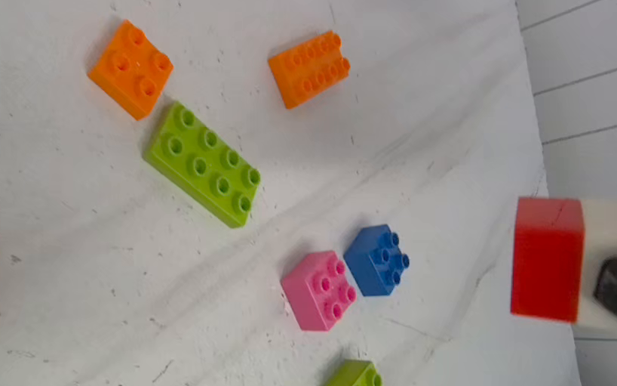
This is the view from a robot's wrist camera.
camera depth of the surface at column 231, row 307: 26.2 cm
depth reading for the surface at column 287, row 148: 31.7 cm
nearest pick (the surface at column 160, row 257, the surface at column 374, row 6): the surface at column 160, row 257
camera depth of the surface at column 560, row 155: 69.9 cm
